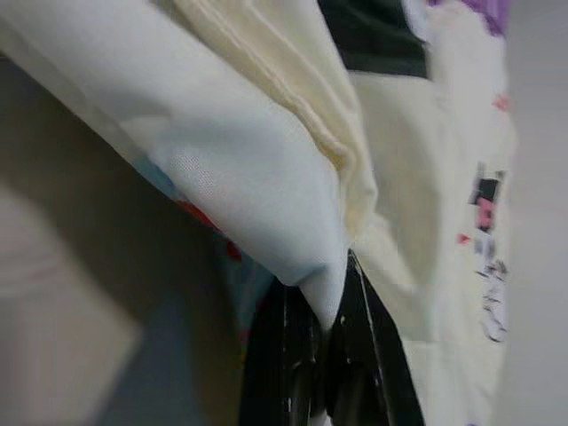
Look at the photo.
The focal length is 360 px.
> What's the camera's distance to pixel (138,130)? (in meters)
0.07 meters from the camera.
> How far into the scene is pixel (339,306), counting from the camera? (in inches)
Around 3 inches.
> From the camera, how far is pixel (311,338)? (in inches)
It's roughly 3 inches from the lens.
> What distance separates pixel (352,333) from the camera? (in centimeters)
About 7 centimeters.
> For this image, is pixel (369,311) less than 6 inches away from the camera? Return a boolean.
True
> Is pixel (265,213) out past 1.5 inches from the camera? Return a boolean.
True
